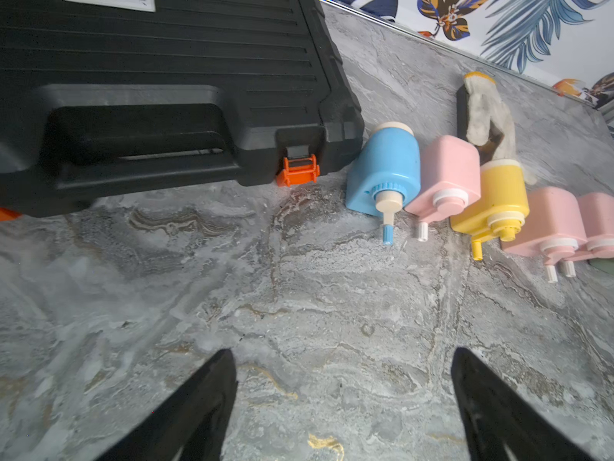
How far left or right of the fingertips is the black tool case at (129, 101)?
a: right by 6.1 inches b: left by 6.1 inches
b
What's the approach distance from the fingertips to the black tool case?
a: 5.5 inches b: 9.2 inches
a
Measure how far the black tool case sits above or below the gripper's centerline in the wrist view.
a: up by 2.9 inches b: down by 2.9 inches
a
